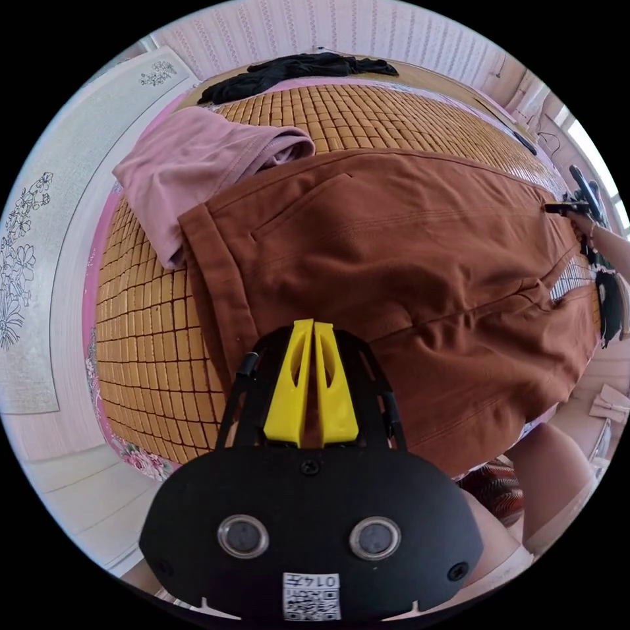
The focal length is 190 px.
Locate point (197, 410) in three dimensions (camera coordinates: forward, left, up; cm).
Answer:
(21.5, 17.1, -13.6)

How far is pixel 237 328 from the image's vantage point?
0.626 feet

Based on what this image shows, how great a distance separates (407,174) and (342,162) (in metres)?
0.10

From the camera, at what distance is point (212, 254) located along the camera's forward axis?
200mm

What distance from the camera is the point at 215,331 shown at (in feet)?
0.67

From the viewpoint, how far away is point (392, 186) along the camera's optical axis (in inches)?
8.46

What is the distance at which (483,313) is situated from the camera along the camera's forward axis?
0.547 ft

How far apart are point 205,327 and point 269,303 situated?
9.2cm

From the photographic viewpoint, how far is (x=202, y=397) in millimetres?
217

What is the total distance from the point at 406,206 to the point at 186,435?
0.47m

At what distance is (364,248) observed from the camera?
0.19m

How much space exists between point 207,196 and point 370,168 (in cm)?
23.8

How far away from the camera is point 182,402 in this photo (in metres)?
0.22

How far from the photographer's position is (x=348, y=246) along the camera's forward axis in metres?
0.20

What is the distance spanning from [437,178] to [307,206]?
0.773 ft

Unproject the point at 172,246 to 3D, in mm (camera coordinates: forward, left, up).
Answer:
(205, 198, 97)

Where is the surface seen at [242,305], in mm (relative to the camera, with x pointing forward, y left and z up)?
(195, 79, 11)

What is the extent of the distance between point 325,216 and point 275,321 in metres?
0.14
